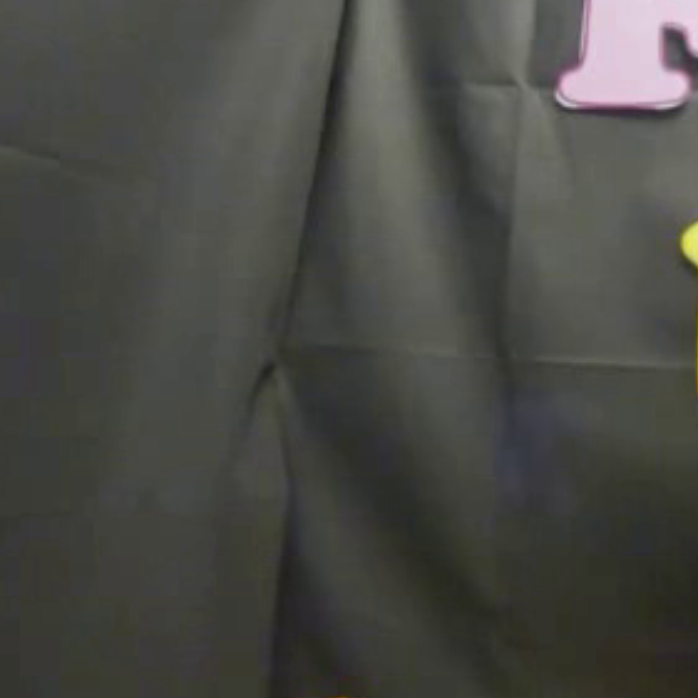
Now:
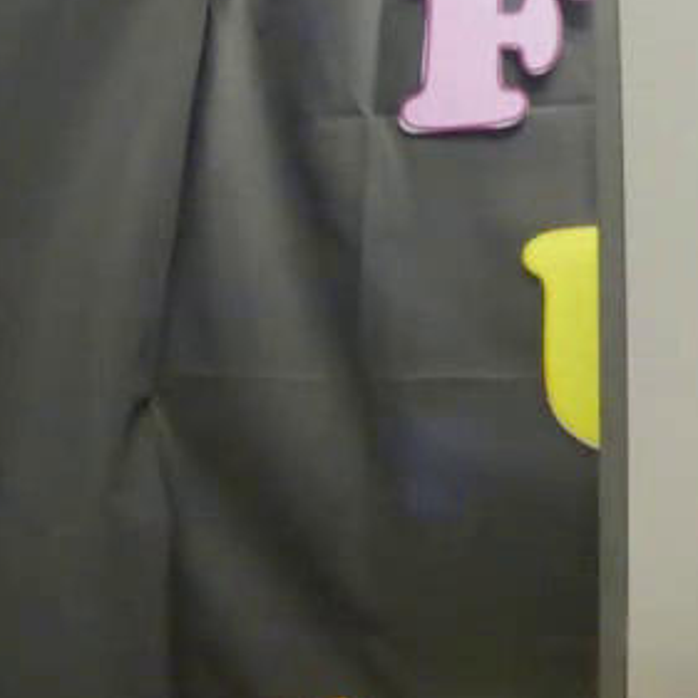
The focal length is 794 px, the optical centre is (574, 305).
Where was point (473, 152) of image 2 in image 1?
[631, 132]
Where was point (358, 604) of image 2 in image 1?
[476, 594]
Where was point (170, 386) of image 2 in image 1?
[296, 355]
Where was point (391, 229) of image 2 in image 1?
[542, 205]
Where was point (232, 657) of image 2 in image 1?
[338, 647]
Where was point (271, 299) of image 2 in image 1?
[413, 271]
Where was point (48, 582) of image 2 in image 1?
[151, 557]
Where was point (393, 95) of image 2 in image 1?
[550, 67]
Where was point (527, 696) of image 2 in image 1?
[625, 697]
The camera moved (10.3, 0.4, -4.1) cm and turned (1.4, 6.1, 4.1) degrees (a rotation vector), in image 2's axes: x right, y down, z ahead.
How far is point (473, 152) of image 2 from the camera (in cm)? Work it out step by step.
Match in image 1: (631, 132)
Lens distortion: too large to triangulate
Estimated depth ≈ 120.3 cm
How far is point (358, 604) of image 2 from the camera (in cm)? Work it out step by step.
Match in image 1: (476, 594)
Lens distortion: too large to triangulate
Estimated depth ≈ 107.2 cm
